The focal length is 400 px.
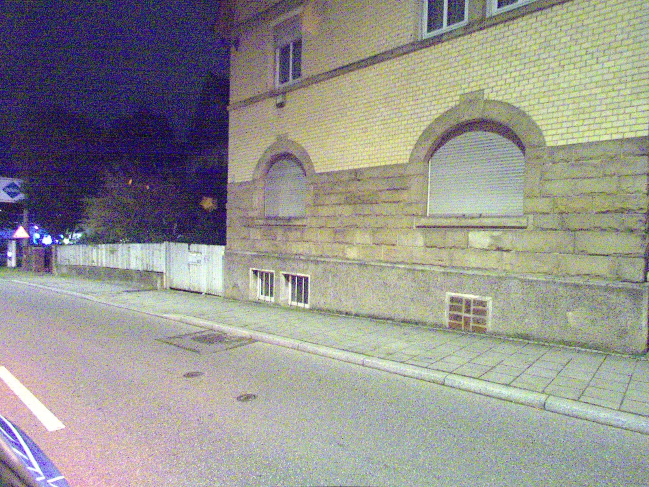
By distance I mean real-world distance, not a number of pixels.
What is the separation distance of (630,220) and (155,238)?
1562 cm

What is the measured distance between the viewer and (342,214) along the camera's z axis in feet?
26.8

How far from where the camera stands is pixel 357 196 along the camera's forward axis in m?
7.91

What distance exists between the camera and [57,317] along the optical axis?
29.9 feet

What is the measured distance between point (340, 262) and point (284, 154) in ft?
10.4

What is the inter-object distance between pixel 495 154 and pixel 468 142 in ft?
1.77

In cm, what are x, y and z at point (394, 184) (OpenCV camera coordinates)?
(127, -104, 732)

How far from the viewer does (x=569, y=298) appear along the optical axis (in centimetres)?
527

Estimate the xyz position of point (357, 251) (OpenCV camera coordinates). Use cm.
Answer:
(66, 15, 788)

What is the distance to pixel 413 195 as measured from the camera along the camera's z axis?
705 cm

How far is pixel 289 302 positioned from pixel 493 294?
4.96 meters

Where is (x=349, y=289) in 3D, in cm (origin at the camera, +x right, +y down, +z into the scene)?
(49, 89, 801)

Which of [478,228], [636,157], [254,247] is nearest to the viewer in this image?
[636,157]

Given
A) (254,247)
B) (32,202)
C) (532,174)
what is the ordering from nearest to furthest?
1. (532,174)
2. (254,247)
3. (32,202)

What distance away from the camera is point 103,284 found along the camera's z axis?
16235 mm

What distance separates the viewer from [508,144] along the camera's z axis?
20.2 feet

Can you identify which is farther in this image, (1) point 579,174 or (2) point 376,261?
(2) point 376,261

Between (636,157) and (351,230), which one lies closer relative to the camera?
(636,157)

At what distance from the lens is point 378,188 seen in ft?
24.8

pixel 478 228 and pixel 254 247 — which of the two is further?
pixel 254 247

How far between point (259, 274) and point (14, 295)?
9.82 meters

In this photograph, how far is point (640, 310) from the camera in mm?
4737

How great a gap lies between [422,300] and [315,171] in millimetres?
3642
